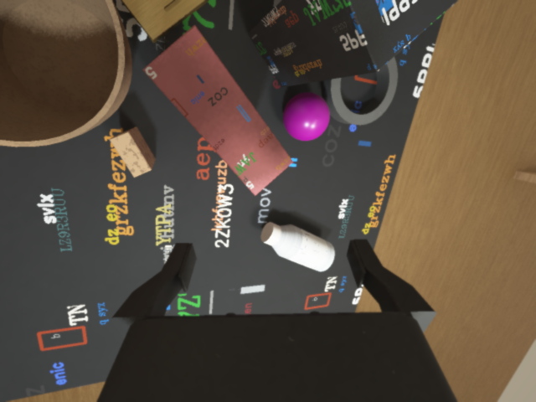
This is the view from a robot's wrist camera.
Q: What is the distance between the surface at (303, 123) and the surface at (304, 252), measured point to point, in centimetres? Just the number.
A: 17.7
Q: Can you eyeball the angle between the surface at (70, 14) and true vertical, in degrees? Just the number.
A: 90
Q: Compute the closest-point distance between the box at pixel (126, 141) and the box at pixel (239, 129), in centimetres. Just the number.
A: 4.9
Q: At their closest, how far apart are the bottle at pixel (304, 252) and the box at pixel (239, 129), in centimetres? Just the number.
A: 11.0
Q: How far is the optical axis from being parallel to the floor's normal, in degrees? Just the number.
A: 28
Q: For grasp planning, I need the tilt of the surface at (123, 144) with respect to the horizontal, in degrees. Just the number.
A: 0
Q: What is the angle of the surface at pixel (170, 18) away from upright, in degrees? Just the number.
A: 89
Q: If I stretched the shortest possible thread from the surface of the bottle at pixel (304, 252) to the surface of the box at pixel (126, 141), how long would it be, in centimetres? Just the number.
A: 16.8
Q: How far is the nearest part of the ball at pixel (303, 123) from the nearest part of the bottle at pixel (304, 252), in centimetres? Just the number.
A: 11.9
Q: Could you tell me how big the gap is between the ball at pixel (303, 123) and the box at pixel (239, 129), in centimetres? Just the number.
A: 4.7
